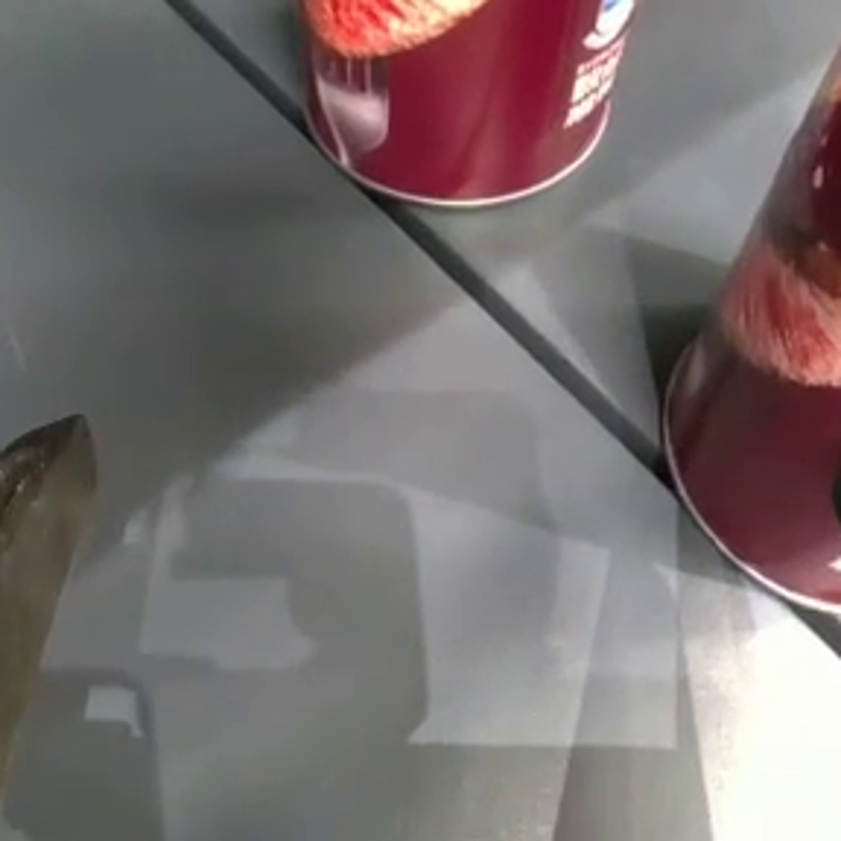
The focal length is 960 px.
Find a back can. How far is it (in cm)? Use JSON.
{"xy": [459, 83], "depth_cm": 17.4}
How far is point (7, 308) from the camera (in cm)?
19.0
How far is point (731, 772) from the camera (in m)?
0.151
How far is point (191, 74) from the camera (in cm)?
21.9
